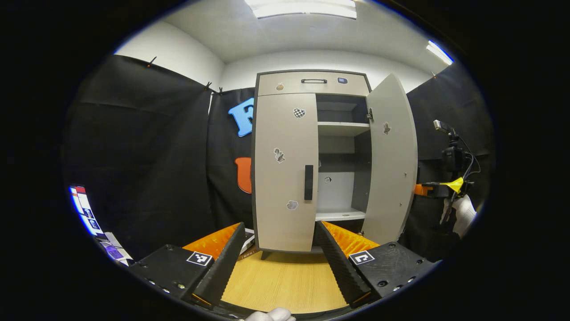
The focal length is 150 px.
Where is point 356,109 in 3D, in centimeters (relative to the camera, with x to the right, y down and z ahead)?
(37.7, -32.0, 62.3)

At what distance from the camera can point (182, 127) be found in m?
0.82

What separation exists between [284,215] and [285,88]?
605mm

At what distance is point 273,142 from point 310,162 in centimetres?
16.5

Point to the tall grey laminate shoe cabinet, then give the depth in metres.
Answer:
(311, 84), 0.526 metres

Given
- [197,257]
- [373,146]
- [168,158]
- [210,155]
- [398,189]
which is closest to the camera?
[197,257]

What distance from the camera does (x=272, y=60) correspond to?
136.7cm

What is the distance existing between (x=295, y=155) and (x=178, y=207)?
90.8 centimetres

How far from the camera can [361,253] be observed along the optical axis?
68 mm

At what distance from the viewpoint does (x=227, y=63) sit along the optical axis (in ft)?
4.75

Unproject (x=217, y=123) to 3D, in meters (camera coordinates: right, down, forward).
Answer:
(-0.599, -0.407, 1.133)

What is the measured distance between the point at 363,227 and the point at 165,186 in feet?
3.79

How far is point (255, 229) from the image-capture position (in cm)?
57.4

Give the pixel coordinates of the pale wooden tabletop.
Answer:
(285, 281)

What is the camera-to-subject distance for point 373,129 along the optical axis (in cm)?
48.2

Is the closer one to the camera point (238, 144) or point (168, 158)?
point (168, 158)

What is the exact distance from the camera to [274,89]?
0.54 meters

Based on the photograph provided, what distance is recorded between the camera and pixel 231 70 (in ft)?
4.74

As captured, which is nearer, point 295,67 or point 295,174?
point 295,174
